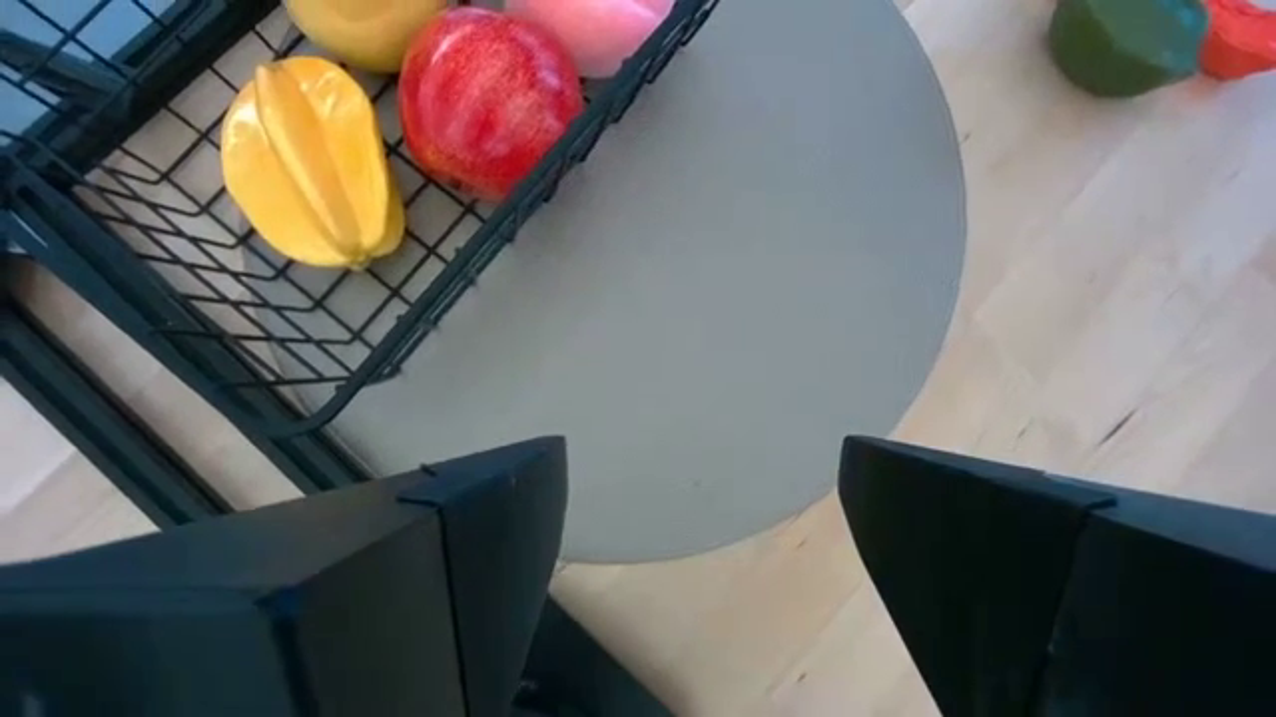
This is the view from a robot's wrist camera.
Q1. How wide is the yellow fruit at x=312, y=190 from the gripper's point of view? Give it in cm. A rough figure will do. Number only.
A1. 7

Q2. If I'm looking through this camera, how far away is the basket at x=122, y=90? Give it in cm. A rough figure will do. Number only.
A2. 31

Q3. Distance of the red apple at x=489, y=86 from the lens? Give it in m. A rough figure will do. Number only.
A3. 0.27

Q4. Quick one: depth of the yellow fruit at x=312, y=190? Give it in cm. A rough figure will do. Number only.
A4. 28

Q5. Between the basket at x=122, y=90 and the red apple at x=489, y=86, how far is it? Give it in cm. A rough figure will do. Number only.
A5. 19

